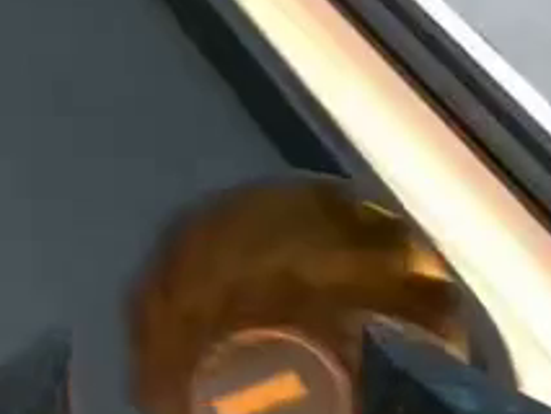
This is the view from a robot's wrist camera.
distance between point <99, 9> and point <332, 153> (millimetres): 138
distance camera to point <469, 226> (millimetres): 358
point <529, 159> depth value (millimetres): 357
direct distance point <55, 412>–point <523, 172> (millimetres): 302
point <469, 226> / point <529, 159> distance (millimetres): 36
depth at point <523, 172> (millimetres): 357
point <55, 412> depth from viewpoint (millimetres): 82
